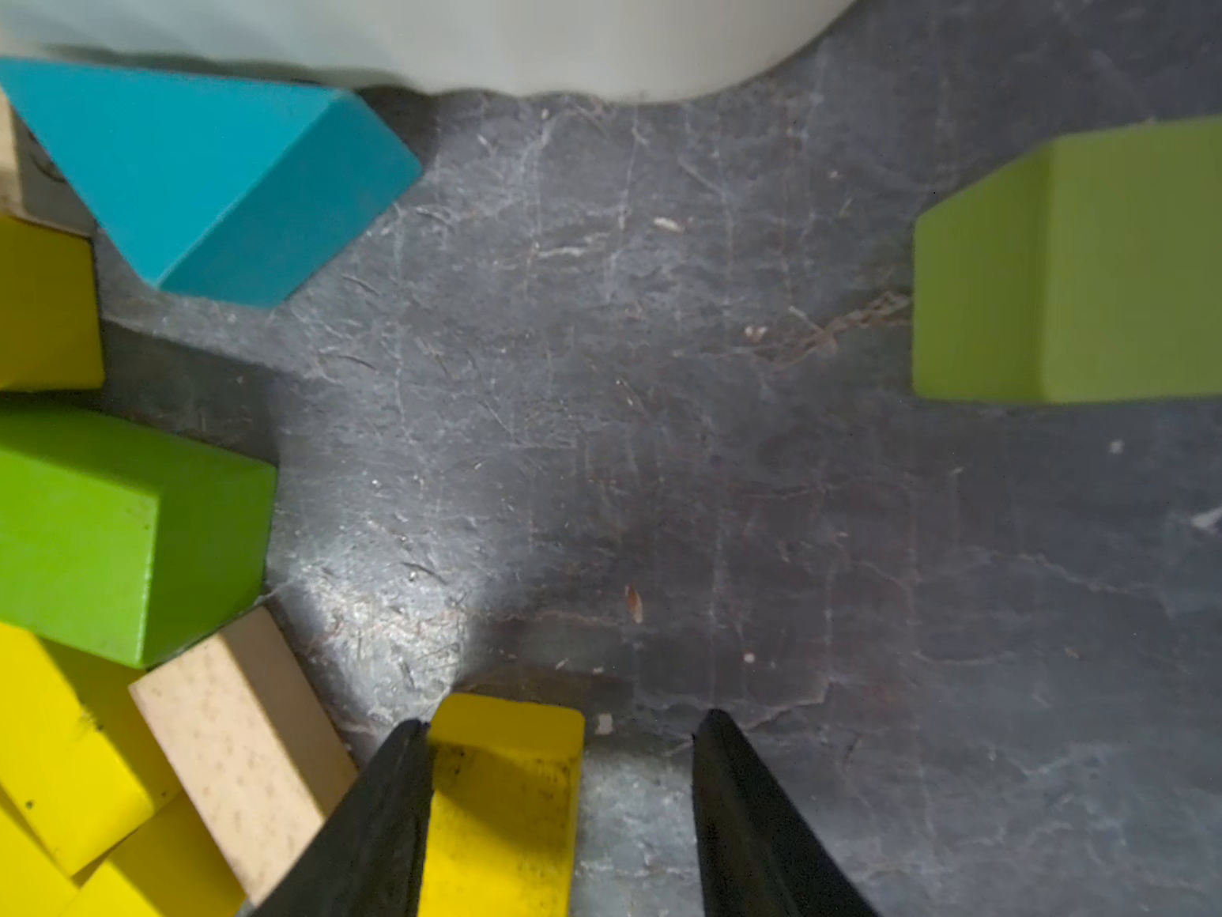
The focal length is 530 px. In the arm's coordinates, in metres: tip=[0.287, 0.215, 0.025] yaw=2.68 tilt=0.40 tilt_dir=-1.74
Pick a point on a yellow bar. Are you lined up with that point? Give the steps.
Yellow bar: pixel (507, 821)
Going straight down, the gripper lands at: (559, 756)
Gap right in the image ≈ -0.010 m
Gap up in the image ≈ -0.012 m
Image right, in the arm's axes = (cos(yaw), sin(yaw)) = (cos(2.68), sin(2.68)) = (-0.895, 0.445)
Image up, in the arm's axes = (-sin(yaw), cos(yaw)) = (-0.445, -0.895)
Move = gap right × image right + gap up × image up = -0.010 × (-0.895, 0.445) + (-0.012) × (-0.445, -0.895) = (0.014, 0.006) m
Goal = tip + move = (0.287, 0.215) + (0.014, 0.006) = (0.301, 0.221) m
Length of the move = √(0.014² + 0.006²) = 0.015 m
Lined up (within 0.02 m)? 0.015 < 0.02, so yes
